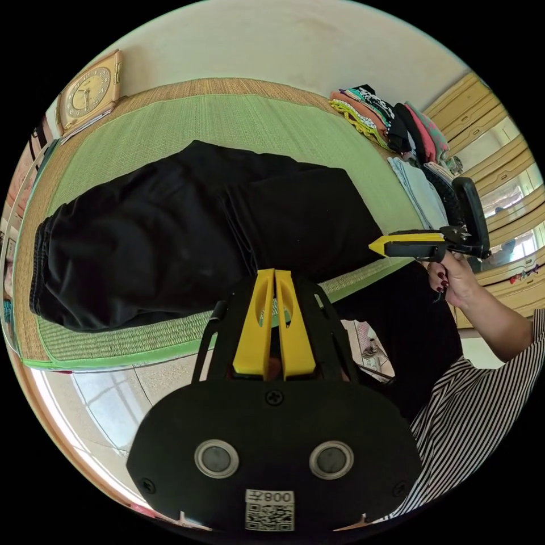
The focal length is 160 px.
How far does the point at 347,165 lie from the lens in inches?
17.97

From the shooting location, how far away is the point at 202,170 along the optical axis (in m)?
0.276

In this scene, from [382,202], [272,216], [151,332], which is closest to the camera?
[151,332]

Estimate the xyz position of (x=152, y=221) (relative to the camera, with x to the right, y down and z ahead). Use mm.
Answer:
(-217, -102, 227)

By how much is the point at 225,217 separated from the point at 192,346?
230 mm

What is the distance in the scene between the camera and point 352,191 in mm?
367

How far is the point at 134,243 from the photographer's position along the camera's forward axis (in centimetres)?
20.7

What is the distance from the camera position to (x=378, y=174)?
0.524m

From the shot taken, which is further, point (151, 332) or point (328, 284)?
point (328, 284)

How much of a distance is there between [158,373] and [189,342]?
3.128 ft

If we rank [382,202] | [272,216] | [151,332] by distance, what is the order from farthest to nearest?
[382,202] → [272,216] → [151,332]

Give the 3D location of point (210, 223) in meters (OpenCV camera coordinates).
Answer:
(-0.112, -0.096, 0.259)

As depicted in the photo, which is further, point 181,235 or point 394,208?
point 394,208

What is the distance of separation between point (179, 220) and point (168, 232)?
30 millimetres

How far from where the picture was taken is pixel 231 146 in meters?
0.337

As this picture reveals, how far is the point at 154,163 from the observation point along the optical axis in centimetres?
24.2

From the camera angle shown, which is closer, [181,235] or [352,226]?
[181,235]

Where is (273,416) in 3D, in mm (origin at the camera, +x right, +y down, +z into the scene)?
(0, 47, 41)

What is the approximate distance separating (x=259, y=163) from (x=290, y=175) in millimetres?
79

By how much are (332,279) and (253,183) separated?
263mm

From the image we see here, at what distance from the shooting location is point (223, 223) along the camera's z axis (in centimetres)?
26.7

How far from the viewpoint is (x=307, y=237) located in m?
0.302

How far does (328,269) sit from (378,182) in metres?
0.523
